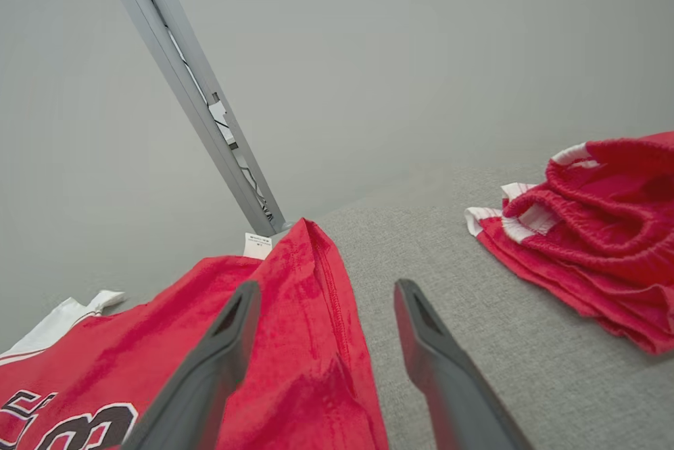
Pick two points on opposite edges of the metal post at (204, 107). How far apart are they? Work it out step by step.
True span ≈ 7.1 cm
Edges: (188, 117), (226, 96)
Span in pixels = √((226 - 188)² + (117 - 96)²) = 43 px
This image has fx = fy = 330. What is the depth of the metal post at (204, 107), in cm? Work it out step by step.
Distance = focal length × true span / span in pixels = 330 × 7.1 / 43 = 54.5 cm
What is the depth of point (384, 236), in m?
0.278
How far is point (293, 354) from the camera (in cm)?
19.9
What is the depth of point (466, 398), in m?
0.068
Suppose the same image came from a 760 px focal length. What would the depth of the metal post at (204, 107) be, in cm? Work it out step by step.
Distance = focal length × true span / span in pixels = 760 × 7.1 / 43 = 125.5 cm
